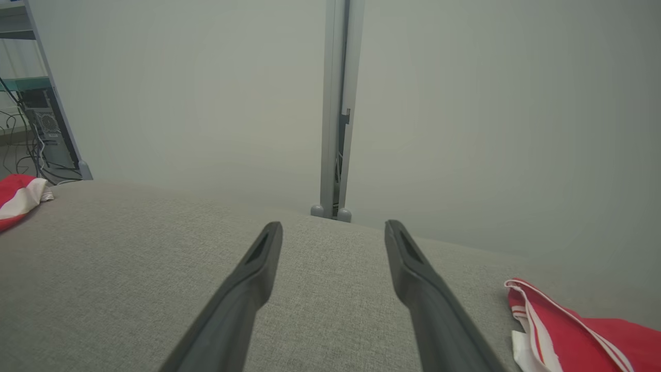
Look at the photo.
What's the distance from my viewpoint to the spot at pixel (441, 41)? 47.8 centimetres
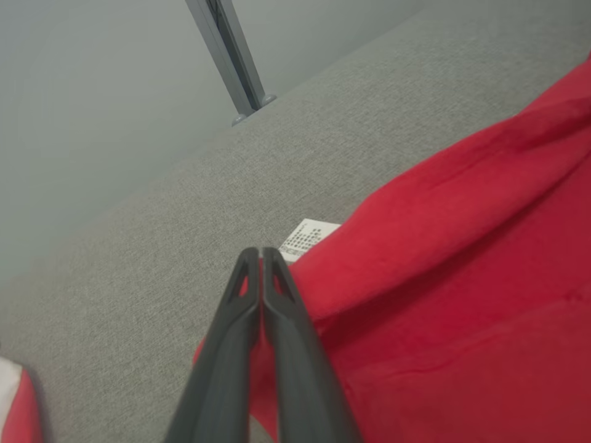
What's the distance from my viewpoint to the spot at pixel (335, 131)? 25.8 centimetres
